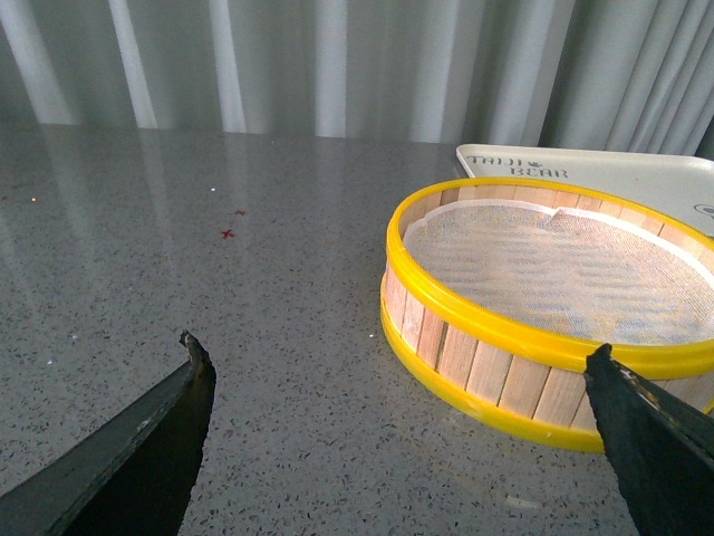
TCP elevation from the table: 122 mm
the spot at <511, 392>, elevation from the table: 30 mm
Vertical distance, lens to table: 194 mm
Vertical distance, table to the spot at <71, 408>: 0 mm
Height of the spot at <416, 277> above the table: 65 mm
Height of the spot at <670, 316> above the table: 29 mm
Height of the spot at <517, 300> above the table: 30 mm
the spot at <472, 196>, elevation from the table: 54 mm
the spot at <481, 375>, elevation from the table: 33 mm
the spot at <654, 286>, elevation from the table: 30 mm
